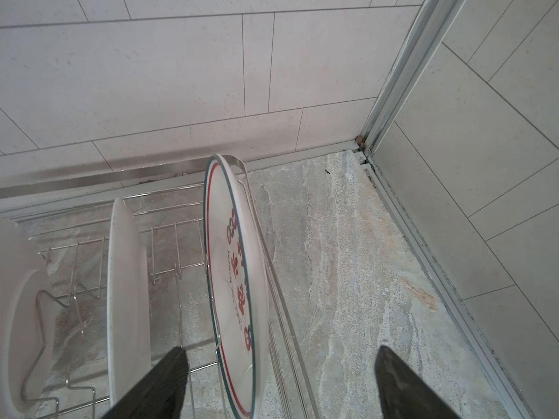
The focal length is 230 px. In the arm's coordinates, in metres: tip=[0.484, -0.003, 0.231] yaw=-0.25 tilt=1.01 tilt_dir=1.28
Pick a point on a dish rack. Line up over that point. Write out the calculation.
Dish rack: at (69, 233)
Where the gripper would land: (268, 364)
Gap right in the image ≈ -0.271 m
Gap up in the image ≈ 0.158 m
Image right, in the arm's axes = (cos(yaw), sin(yaw)) = (cos(-0.25), sin(-0.25)) = (0.969, -0.247)
Image up, in the arm's axes = (-sin(yaw), cos(yaw)) = (0.247, 0.969)
Move = gap right × image right + gap up × image up = -0.271 × (0.969, -0.247) + 0.158 × (0.247, 0.969) = (-0.224, 0.220) m
Target = tip + move = (0.484, -0.003) + (-0.224, 0.220) = (0.260, 0.217) m
Distance to move = √((-0.224)² + 0.220²) = 0.314 m
Lined up to begin with (within 0.02 m)? 0.314 ≥ 0.02, so no
